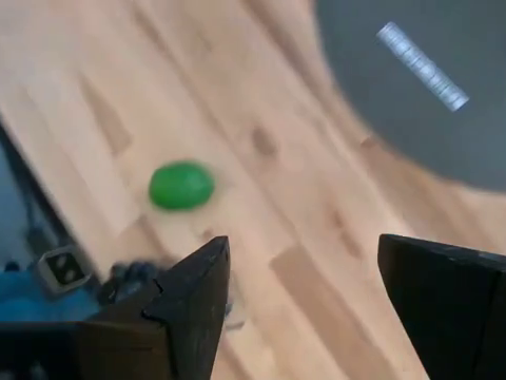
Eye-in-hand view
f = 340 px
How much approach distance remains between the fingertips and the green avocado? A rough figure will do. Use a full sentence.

The forward offset of the green avocado from the gripper's fingertips along the approach axis is 21 cm.

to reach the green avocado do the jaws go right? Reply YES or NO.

NO

